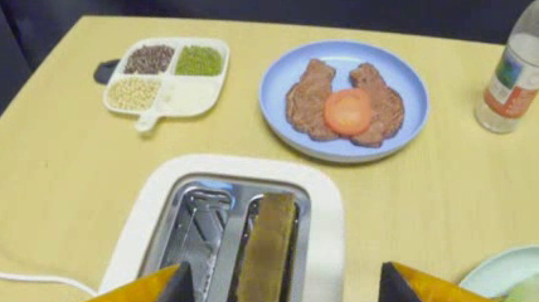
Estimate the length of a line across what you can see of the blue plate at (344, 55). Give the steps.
Real span ≈ 20.8 cm
Edge pixels: (260, 101), (427, 101)
Span in the image = 427 - 260 = 167 px
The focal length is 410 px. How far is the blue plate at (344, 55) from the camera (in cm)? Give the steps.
Distance from the camera = focal length × real span / span in the image = 410 × 20.8 / 167 = 51.1 cm
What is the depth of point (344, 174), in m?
0.430
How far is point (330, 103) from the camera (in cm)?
47.3
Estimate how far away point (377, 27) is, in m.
0.753
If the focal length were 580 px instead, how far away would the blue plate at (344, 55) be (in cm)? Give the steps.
Distance from the camera = focal length × real span / span in the image = 580 × 20.8 / 167 = 72.2 cm
